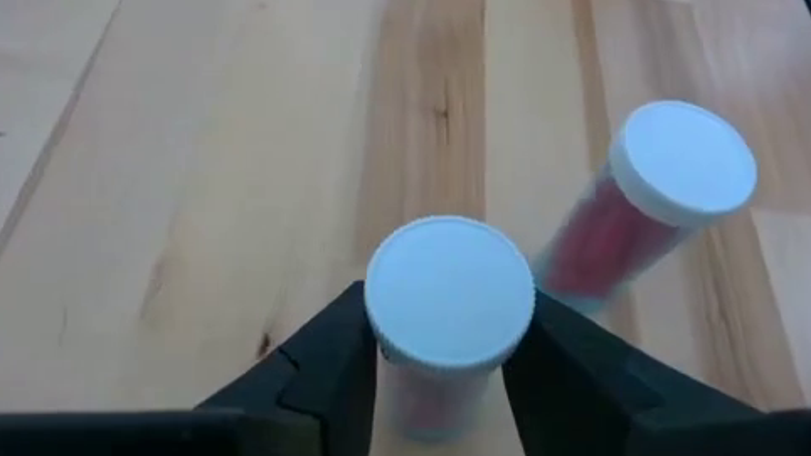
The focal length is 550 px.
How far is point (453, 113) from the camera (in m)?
0.183
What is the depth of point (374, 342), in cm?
9.3
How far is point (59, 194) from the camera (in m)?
0.155
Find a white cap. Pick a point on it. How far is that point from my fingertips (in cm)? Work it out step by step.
Where the fingertips would meet: at (436, 305), depth ≈ 11.0 cm
White cap: at (680, 157), depth ≈ 10.2 cm
Ahead = object depth - fingertip depth = 10.2 - 11.0 = -0.8 cm
Right of the fingertips ≈ 4.5 cm
Down from the fingertips ≈ -2.9 cm
Total distance = √(ahead² + right² + down²) = √((-0.8)² + 4.5² + (-2.9)²) = 5.4 cm
